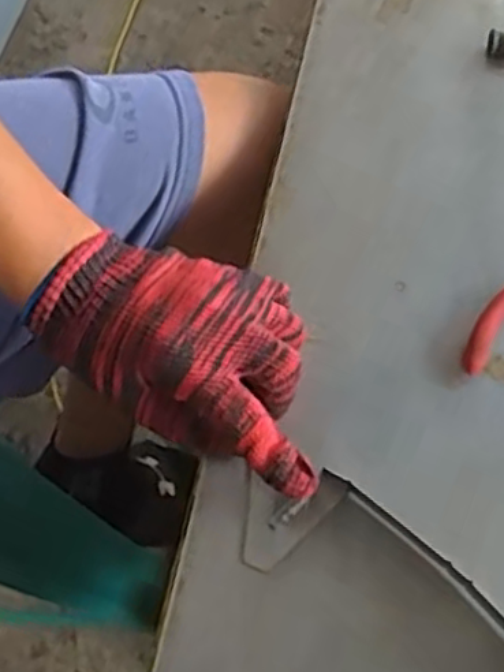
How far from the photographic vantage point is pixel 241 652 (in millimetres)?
388

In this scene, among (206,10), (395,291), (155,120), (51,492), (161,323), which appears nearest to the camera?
(161,323)

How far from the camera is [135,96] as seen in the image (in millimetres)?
503

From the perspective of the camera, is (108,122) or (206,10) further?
(206,10)

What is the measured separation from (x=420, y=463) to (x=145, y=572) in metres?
0.579

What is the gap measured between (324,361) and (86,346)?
12.3 cm

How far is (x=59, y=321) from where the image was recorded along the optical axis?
0.410 metres

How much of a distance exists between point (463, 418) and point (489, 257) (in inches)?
3.63

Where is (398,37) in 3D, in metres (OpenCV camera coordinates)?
(0.095, -0.194, 0.517)

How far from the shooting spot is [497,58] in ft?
1.633

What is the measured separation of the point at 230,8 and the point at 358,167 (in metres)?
1.143

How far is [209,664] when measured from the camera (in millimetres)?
388

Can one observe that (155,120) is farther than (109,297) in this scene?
Yes

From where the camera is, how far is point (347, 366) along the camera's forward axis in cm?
43.6

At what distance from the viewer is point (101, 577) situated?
0.832 metres

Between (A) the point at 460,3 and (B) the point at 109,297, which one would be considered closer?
(B) the point at 109,297

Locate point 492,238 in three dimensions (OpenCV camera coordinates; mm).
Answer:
(134, -54, 448)

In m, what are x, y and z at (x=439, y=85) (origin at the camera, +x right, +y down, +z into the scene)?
(0.116, -0.156, 0.496)

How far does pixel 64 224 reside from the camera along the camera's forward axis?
1.369 ft

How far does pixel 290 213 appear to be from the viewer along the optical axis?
0.472 metres

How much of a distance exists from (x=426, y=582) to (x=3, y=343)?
0.274m

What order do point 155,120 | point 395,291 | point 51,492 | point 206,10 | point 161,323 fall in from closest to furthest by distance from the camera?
point 161,323, point 395,291, point 155,120, point 51,492, point 206,10

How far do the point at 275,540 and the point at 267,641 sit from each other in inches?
1.78
